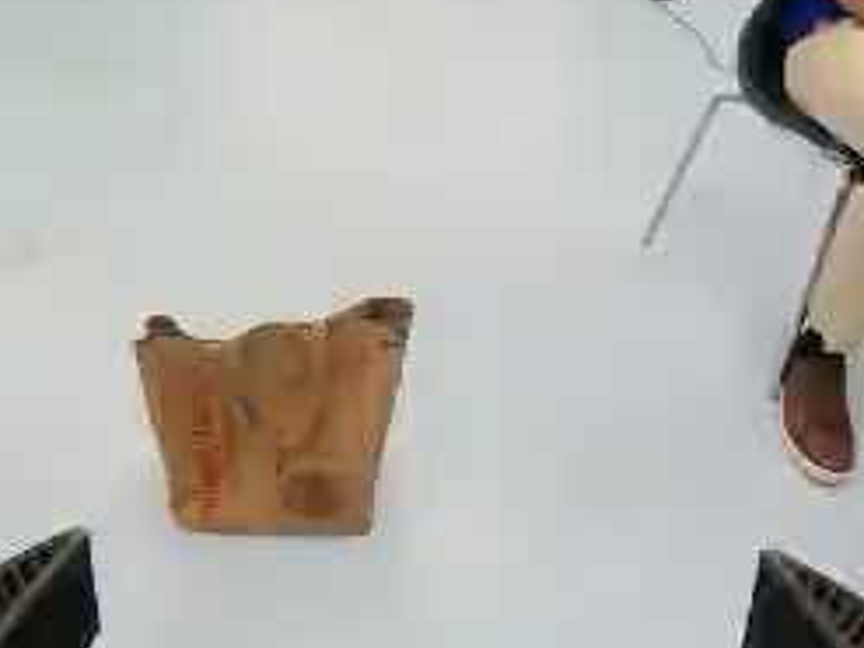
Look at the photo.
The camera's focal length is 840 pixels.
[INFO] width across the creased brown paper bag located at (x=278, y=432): 30.5 cm
